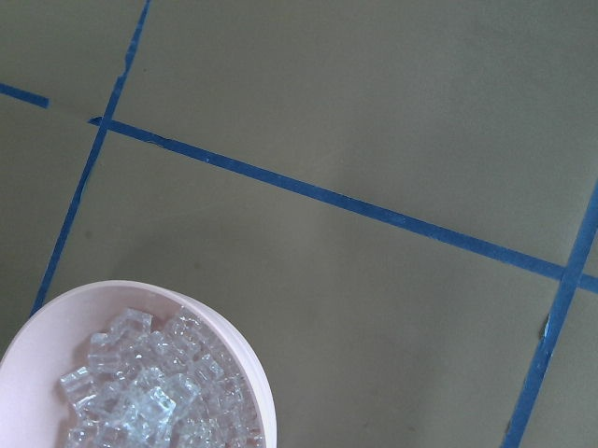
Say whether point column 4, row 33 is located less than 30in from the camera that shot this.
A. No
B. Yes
B
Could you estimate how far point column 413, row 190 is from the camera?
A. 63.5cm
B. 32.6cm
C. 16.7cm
B
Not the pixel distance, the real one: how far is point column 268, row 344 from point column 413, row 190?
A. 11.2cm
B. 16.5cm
B
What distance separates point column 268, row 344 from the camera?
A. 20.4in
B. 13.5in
B
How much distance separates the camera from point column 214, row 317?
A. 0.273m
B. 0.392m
A
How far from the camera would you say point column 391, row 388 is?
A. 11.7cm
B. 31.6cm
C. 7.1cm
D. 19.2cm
B
